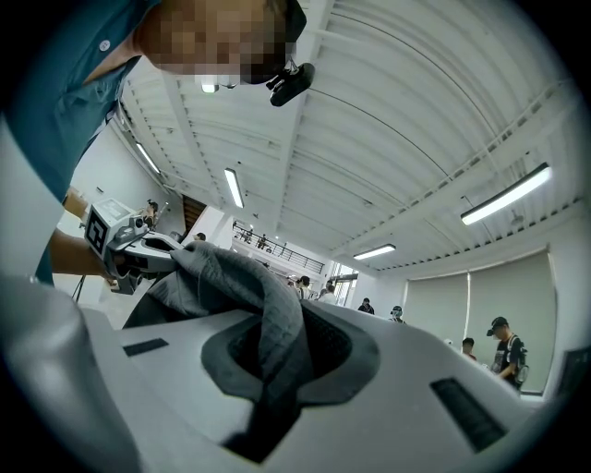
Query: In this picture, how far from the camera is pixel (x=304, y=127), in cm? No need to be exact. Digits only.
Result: 123
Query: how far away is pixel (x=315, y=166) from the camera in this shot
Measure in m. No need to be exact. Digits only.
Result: 1.66
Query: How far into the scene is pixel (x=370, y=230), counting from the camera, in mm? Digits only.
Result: 2403
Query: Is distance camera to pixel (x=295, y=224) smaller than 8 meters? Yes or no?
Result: Yes
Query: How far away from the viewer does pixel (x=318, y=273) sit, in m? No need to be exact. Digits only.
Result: 4.80
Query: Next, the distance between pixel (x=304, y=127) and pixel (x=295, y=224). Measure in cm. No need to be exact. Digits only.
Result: 225
